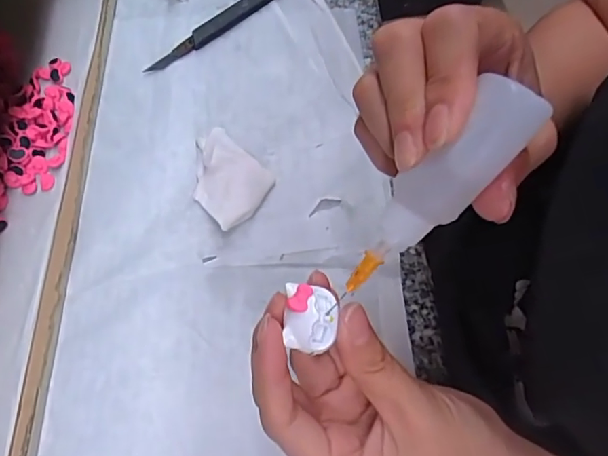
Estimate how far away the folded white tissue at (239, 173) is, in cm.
33.5
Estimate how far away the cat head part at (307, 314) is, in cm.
19.5
